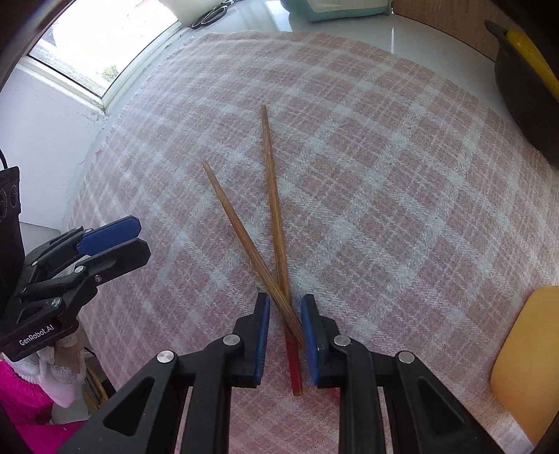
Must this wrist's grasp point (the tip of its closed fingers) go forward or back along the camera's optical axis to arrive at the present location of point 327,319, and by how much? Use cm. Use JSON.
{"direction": "back", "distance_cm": 3.2}

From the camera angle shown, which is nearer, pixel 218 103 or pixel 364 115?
pixel 364 115

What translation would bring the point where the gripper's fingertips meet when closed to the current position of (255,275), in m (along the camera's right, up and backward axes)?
(-0.018, 0.015, -0.012)

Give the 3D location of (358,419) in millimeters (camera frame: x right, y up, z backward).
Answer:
(22, -49, -42)

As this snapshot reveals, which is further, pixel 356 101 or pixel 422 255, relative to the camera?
pixel 356 101

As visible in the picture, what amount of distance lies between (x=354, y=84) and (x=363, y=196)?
10.4 cm

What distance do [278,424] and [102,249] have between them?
0.625 ft

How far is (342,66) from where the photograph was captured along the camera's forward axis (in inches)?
5.56

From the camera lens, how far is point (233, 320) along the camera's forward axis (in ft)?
0.466

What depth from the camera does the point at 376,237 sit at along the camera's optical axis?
0.121 m

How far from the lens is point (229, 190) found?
0.513 feet

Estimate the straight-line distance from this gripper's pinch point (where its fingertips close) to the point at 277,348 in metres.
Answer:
0.033

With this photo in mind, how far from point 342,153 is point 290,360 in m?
0.141

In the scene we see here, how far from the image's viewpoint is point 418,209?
0.114m

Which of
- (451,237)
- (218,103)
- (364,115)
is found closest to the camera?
(451,237)

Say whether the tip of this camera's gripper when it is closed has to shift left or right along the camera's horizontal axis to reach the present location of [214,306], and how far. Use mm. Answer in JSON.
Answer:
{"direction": "left", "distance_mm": 50}

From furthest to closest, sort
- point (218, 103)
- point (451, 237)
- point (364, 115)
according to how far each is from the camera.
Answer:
1. point (218, 103)
2. point (364, 115)
3. point (451, 237)

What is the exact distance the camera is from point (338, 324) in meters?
0.121

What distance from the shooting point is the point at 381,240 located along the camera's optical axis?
0.392ft

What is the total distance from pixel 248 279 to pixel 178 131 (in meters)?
0.175

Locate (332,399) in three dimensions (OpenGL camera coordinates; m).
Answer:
(0.034, -0.105, -0.113)

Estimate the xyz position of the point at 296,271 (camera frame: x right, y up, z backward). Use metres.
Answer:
(0.010, -0.018, -0.133)

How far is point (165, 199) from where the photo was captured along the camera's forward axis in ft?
0.583

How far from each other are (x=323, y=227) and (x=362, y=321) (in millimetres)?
63

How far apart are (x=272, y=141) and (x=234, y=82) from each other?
0.344 ft

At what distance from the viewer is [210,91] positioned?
7.28 inches

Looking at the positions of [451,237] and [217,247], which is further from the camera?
[217,247]
